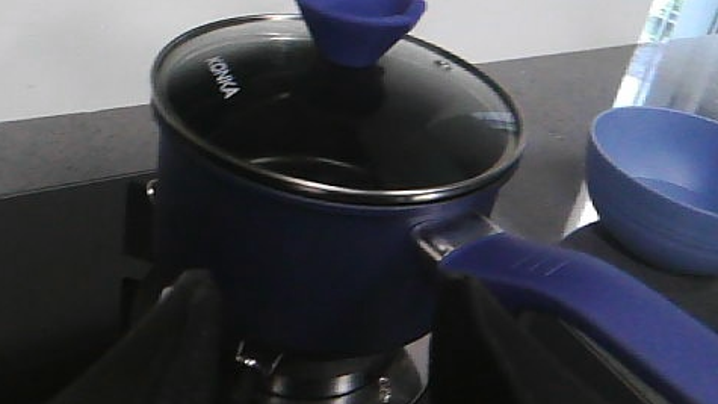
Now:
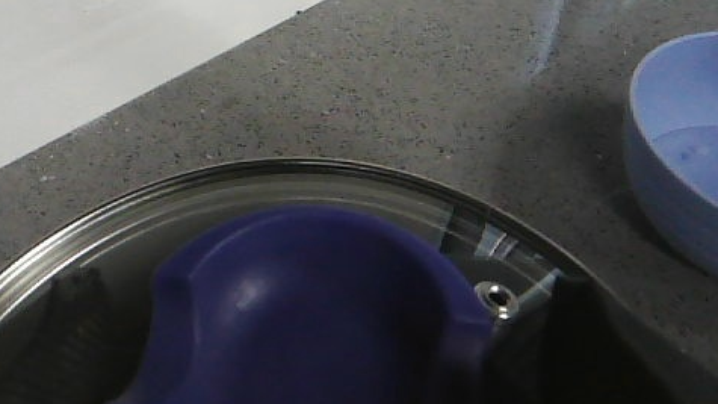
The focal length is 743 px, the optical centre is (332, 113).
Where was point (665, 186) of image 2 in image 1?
[602, 175]
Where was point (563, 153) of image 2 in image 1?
[554, 180]
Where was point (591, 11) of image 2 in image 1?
hidden
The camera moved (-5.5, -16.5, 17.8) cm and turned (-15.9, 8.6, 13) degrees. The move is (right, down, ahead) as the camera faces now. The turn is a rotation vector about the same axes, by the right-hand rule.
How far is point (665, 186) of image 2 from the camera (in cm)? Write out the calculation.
Same point in image 1: (602, 175)
Lens distortion: small
Without the rotation = (602, 175) rotated by (15.9, -8.6, -13) degrees = (470, -80)
Parallax in y = -80 - 186 = -266 px
Pixels from centre = -80 - 113 = -193 px
Depth = (focal length * move down - pixels from centre * move ahead) / parallax = (743 * (-16.5) - (-193) * 17.8) / (-266) = (-12259.5 - (-3435.4)) / (-266) = -8824.1 / (-266) = 33.2 cm
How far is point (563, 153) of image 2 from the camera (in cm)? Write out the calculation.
Same point in image 1: (554, 180)
Lens distortion: small
Without the rotation = (554, 180) rotated by (15.9, -8.6, -13) degrees = (426, -64)
Parallax in y = -64 - 153 = -217 px
Pixels from centre = -64 - 113 = -177 px
Depth = (focal length * move down - pixels from centre * move ahead) / parallax = (743 * (-16.5) - (-177) * 17.8) / (-217) = (-12259.5 - (-3150.6)) / (-217) = -9108.9 / (-217) = 42.0 cm
